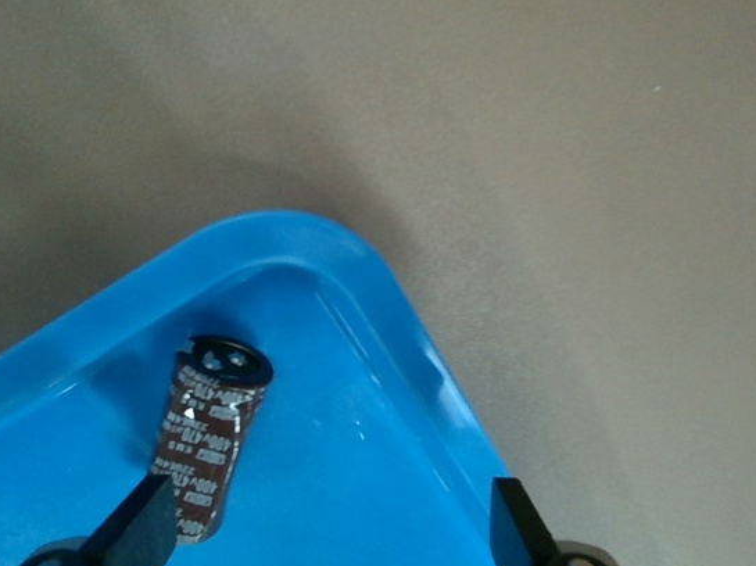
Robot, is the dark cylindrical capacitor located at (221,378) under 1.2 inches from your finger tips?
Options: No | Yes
No
